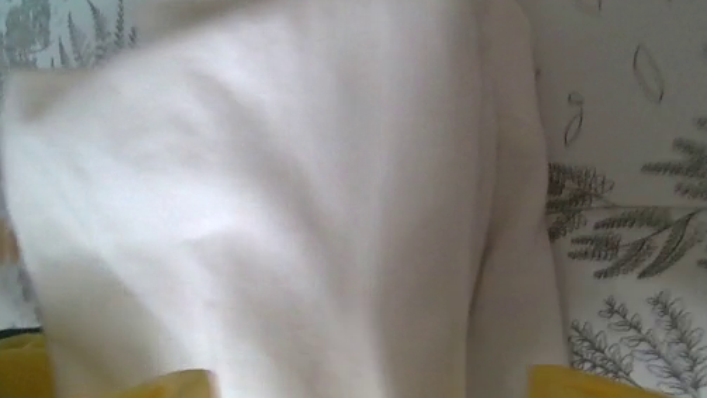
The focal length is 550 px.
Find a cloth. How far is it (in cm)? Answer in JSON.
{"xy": [286, 199], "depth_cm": 11.7}
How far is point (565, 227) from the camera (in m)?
0.129
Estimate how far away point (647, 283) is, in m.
0.117
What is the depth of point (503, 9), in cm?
13.3
